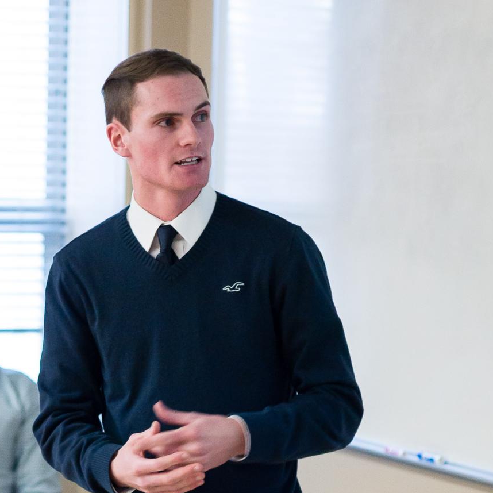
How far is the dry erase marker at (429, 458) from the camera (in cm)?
471.5
